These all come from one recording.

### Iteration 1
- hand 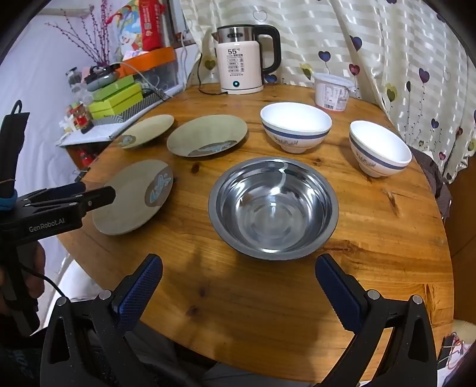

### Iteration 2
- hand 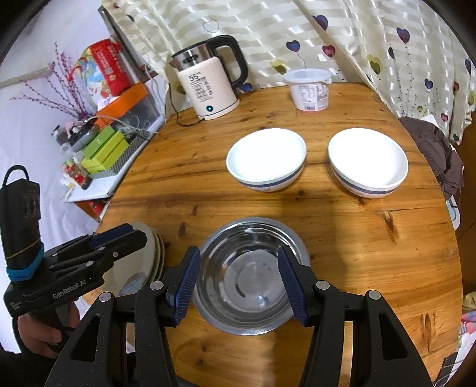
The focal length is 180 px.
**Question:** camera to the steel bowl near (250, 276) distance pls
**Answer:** 20.7 centimeters

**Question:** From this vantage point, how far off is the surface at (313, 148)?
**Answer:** 29.9 centimeters

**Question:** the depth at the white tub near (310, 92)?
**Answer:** 32.4 centimeters

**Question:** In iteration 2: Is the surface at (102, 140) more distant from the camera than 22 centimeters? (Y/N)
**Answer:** Y

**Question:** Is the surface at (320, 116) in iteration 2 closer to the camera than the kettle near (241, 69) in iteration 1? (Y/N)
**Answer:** Y

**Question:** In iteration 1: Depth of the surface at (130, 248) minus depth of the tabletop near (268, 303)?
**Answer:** 5.0 centimeters

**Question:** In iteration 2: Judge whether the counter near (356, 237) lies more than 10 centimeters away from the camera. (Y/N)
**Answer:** Y

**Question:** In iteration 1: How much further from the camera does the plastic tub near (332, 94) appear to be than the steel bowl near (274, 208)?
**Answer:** 14.3 centimeters

